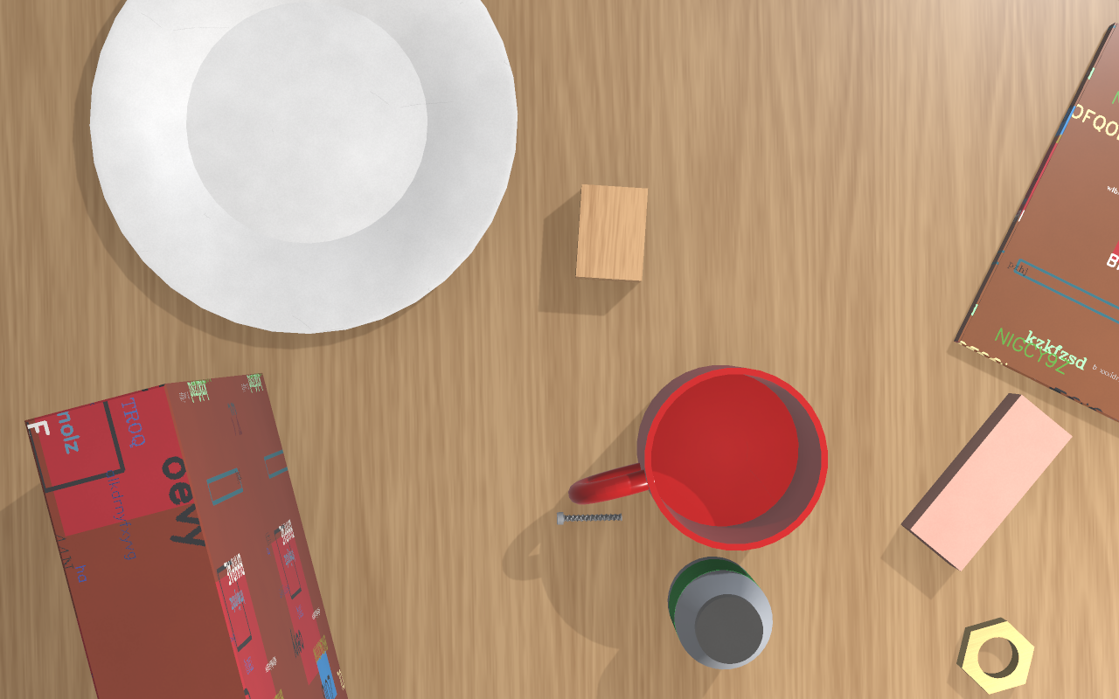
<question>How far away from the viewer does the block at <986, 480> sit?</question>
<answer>45.3 inches.</answer>
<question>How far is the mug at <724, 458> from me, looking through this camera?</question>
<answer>46.4 inches.</answer>
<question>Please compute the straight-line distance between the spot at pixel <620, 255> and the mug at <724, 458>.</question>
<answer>4.6 inches.</answer>
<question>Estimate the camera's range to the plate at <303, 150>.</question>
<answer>46.4 inches.</answer>
